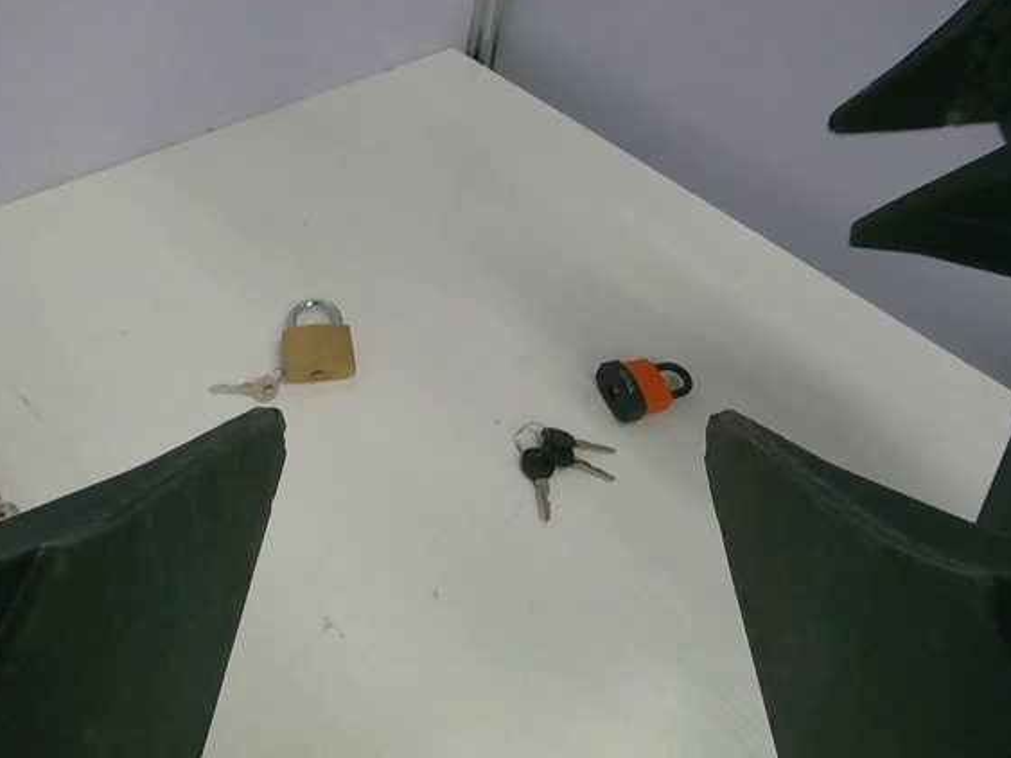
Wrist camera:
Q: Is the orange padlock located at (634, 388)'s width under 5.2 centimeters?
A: Yes
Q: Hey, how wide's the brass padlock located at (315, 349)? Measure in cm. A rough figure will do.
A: 5 centimeters
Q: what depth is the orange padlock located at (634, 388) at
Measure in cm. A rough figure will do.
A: 50 centimeters
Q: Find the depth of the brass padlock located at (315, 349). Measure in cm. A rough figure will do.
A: 48 centimeters
